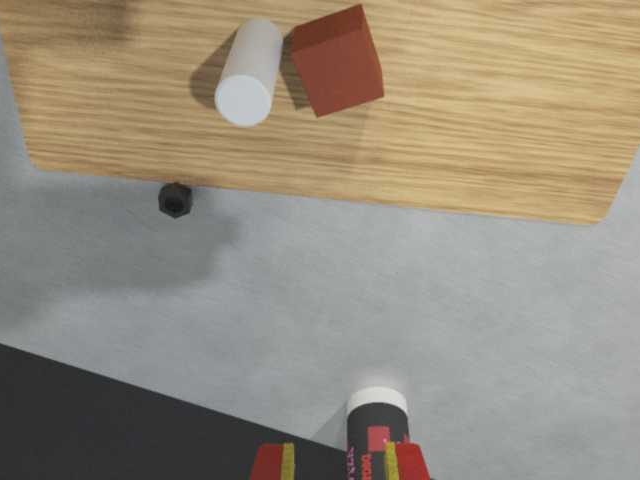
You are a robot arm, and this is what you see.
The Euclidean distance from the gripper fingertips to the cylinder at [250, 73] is 179 millimeters.
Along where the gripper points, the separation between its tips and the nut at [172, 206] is 259 millimeters.
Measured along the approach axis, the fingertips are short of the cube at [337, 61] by 193 millimeters.
